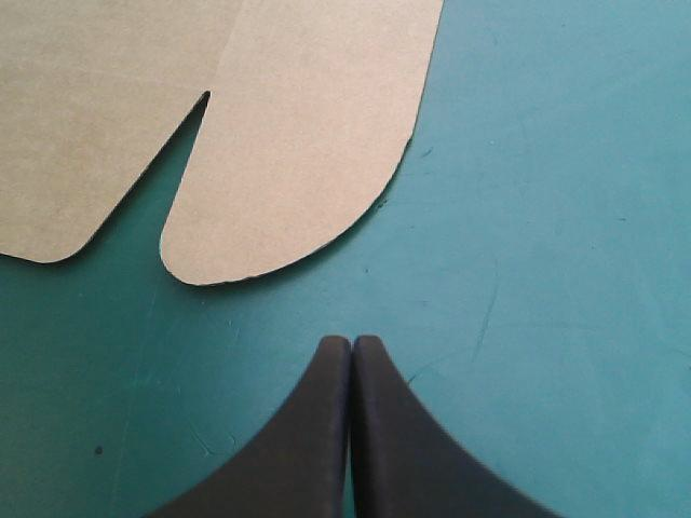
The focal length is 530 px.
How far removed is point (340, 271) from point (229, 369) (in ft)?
0.205

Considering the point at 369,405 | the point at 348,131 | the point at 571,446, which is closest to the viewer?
the point at 369,405

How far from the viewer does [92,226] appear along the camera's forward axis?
9.71 inches

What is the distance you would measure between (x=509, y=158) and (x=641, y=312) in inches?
3.44

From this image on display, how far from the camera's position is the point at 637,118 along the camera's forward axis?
0.257m

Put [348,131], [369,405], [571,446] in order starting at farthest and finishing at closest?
[348,131] → [571,446] → [369,405]

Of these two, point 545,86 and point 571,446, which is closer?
point 571,446

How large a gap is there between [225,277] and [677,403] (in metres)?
0.190

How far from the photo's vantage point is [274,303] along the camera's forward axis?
0.233m

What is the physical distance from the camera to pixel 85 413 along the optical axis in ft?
0.721

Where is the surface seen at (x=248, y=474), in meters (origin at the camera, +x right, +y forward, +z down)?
(-0.012, 0.068, 0.030)

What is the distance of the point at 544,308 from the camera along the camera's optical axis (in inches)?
8.93

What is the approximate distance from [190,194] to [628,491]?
217 mm

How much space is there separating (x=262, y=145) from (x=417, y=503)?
21.5 cm

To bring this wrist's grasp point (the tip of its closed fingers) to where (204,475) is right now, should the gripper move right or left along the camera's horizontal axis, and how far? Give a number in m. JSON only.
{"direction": "left", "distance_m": 0.056}

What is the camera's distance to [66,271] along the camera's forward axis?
242mm

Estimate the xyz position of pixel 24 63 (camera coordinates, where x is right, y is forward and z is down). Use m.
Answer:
(-0.169, 0.284, -0.090)

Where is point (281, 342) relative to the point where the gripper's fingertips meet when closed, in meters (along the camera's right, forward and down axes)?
(-0.028, 0.104, 0.014)

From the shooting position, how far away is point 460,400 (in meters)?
0.215

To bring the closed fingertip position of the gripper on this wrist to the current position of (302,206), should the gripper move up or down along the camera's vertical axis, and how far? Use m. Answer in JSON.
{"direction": "up", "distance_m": 0.045}

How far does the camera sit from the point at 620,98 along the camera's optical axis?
0.261m

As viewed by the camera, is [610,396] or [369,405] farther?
[610,396]

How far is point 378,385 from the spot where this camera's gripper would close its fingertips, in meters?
0.029

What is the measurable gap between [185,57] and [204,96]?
0.026 metres

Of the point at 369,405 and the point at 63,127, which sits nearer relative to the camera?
the point at 369,405

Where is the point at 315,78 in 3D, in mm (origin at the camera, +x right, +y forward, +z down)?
(-14, 271, -79)

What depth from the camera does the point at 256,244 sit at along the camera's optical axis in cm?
23.8
